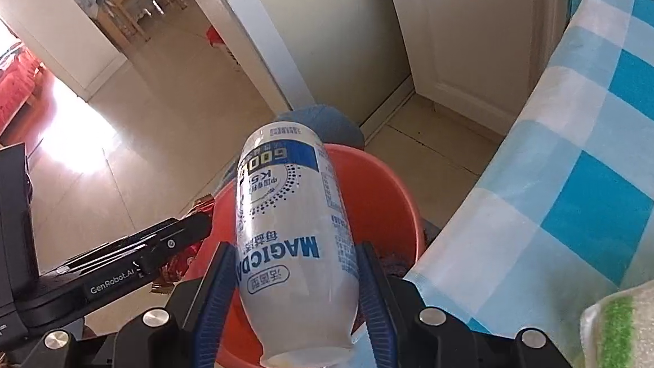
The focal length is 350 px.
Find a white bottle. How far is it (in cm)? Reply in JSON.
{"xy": [298, 285], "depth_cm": 9.4}
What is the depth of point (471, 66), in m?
0.608
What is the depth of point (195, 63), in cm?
166.3
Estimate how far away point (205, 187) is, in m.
1.137
